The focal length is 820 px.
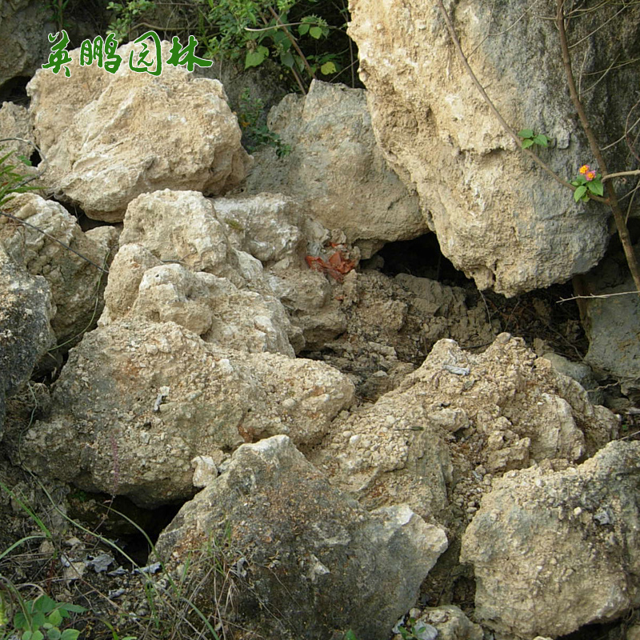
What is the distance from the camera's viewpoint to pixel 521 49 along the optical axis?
3.16m

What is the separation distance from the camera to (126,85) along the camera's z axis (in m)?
3.83

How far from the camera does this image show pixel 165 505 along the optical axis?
8.49 ft

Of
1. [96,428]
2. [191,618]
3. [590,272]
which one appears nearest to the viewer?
[191,618]

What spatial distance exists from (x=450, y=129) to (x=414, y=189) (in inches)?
15.9

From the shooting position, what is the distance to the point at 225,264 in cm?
324

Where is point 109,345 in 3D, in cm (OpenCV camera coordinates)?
(-67, 8, 259)

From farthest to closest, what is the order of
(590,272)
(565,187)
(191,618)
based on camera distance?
1. (590,272)
2. (565,187)
3. (191,618)

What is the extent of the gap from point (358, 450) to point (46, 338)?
3.30ft

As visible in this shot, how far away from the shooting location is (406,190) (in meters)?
3.98

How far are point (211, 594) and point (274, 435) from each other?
617 mm

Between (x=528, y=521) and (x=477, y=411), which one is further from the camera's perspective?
(x=477, y=411)

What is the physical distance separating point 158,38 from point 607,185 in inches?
97.3

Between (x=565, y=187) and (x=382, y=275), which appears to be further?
(x=382, y=275)

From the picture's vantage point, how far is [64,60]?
4105 millimetres

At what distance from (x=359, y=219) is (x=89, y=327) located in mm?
1438

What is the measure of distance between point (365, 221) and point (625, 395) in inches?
57.7

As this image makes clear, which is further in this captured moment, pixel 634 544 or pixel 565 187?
pixel 565 187

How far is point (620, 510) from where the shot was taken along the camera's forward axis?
2340 mm

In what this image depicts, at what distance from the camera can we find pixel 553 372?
2.95m

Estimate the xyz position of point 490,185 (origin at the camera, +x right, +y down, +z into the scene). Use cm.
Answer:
(68, -54, 326)

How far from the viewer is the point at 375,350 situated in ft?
12.0

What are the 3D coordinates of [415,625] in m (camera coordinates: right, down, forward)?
(0.26, 0.83, 2.21)
